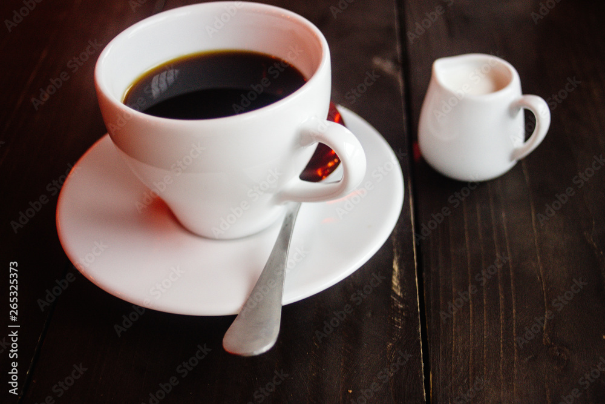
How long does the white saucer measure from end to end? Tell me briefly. Maybe 5.7 inches.
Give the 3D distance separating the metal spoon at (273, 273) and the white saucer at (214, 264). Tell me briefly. I'd say 1.1 inches.
